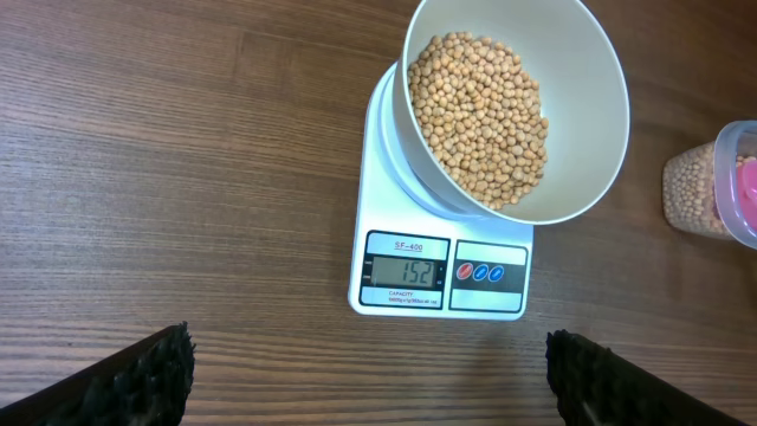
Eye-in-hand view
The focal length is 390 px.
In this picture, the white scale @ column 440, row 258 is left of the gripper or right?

Right

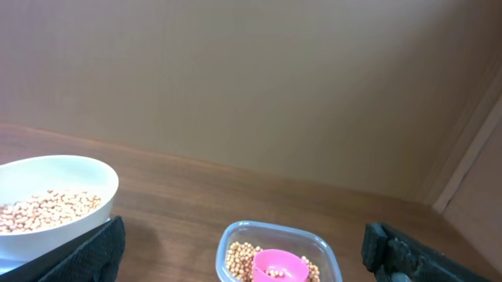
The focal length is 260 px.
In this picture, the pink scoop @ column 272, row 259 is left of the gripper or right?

Right

